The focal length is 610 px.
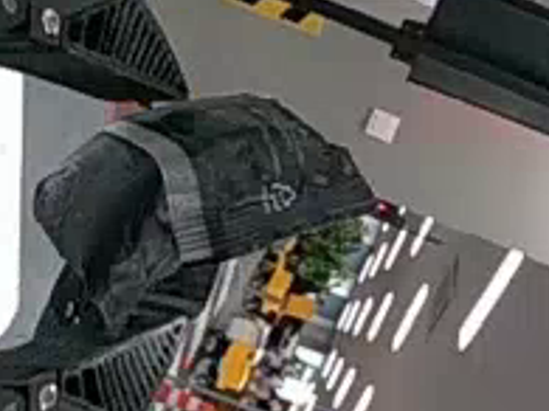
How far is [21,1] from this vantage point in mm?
158

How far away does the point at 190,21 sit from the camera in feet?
8.482

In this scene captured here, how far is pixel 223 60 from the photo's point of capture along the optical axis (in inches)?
103.80

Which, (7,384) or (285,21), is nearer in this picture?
(7,384)

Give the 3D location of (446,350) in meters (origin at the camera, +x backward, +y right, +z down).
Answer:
(-5.896, 1.719, 1.455)

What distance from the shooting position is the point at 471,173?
255.4cm

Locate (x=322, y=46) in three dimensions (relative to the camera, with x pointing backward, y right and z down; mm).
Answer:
(-2483, 202, -648)

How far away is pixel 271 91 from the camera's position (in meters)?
2.644

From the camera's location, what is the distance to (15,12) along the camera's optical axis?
15.7 centimetres

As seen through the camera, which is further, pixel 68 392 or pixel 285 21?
pixel 285 21

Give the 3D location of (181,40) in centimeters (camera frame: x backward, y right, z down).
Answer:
(-265.0, -37.0, -68.8)

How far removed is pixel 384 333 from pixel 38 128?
669.9 centimetres

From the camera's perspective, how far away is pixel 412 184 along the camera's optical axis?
105.63 inches

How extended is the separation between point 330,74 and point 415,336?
5.306m

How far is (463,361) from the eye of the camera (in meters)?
5.275

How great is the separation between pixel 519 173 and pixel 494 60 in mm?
934

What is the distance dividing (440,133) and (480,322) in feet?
10.254

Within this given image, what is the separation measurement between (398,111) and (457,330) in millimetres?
3845

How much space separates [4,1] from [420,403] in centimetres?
649.9

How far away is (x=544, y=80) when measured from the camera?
1.676m
